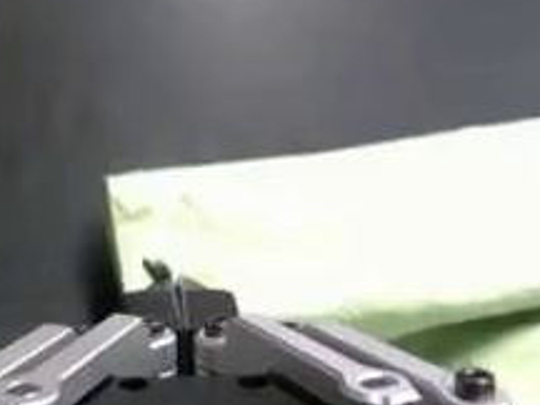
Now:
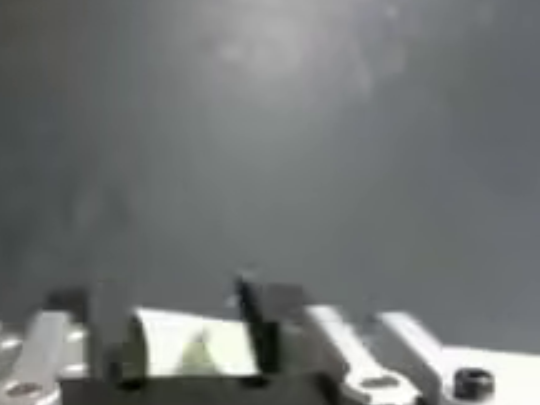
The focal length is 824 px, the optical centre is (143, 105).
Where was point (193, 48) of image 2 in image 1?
out of view
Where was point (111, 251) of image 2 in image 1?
[89, 147]
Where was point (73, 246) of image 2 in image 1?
[60, 151]
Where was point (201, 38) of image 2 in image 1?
out of view
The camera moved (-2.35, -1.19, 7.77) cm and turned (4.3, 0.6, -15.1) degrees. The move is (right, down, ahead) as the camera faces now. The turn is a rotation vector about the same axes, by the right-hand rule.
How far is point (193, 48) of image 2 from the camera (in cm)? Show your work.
Same point in image 1: out of view, so can't triangulate
Depth by eye ≈ 40.2 cm
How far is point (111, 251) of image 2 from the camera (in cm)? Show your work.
Same point in image 1: (89, 147)
Lens distortion: small
Corrected for the turn = (89, 147) rotated by (-4.3, -0.6, 15.1) degrees = (63, 192)
Shift in y = 192 - 251 = -59 px
Pixels from centre = 192 - 105 = 87 px
Depth = (focal length × move down - pixels from centre × move ahead) / shift = (824 × (-1.19) - 87 × 7.77) / (-59) = (-980.56 - 675.99) / (-59) = -1656.55 / (-59) = 28.1 cm
